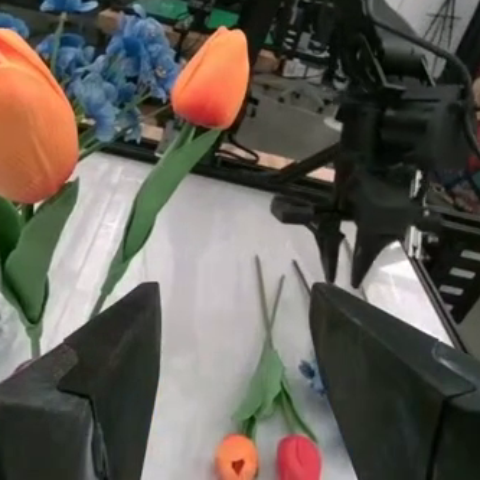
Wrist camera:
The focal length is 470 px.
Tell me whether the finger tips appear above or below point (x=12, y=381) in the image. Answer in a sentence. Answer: In the image, the finger tips are above point (x=12, y=381).
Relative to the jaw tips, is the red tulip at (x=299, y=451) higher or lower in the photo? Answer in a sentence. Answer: In the photo, the red tulip at (x=299, y=451) appears lower than the jaw tips.
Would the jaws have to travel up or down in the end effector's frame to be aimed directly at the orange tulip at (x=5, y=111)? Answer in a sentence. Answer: To aim directly at the orange tulip at (x=5, y=111), the end effector must shift, in its own frame, up.
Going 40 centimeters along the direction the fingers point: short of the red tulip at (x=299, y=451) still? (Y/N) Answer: N
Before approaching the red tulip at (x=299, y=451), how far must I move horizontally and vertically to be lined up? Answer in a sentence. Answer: To point right at the red tulip at (x=299, y=451), I need to shift 7.7 centimeters to the right and 25.3 centimeters down.
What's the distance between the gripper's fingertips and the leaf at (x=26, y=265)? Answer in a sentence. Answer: The leaf at (x=26, y=265) is located 8.8 centimeters from the end effector's fingertips.
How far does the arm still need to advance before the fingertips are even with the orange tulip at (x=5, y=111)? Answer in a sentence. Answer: Only counting the approach direction, the orange tulip at (x=5, y=111) is forward of the fingertip plane by 1.0 centimeters.
